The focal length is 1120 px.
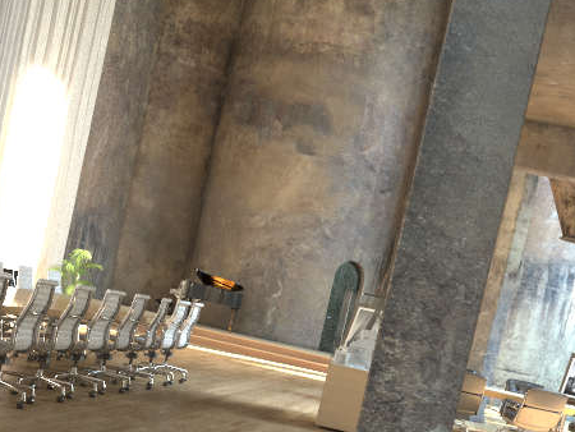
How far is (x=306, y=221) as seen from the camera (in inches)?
1060

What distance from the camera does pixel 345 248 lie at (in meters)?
27.1

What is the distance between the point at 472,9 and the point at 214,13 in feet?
78.1

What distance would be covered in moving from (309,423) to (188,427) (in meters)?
2.91

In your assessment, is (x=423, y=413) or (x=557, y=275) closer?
(x=423, y=413)

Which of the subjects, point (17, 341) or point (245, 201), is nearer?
point (17, 341)

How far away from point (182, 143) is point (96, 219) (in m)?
3.64

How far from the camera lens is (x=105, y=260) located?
88.4 feet

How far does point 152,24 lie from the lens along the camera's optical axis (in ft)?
89.6

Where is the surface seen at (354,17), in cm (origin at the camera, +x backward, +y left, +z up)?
(-2730, -157, 455)

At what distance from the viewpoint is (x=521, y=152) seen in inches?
510

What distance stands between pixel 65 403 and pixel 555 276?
18.3m

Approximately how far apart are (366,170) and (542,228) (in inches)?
173

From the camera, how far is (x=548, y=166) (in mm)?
12899

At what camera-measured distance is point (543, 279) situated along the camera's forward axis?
25953mm

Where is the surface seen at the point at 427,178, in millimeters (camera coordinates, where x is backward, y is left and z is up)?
(-5379, -658, 171)

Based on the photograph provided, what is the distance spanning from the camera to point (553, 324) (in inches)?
1021

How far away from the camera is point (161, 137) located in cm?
2811

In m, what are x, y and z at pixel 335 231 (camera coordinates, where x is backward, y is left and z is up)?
(-27.03, -1.14, -0.40)

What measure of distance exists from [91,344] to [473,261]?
5967 millimetres

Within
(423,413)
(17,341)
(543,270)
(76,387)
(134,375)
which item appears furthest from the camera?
(543,270)

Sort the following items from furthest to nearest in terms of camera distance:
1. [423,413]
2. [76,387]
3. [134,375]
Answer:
[134,375]
[76,387]
[423,413]

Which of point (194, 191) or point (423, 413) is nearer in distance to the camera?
point (423, 413)
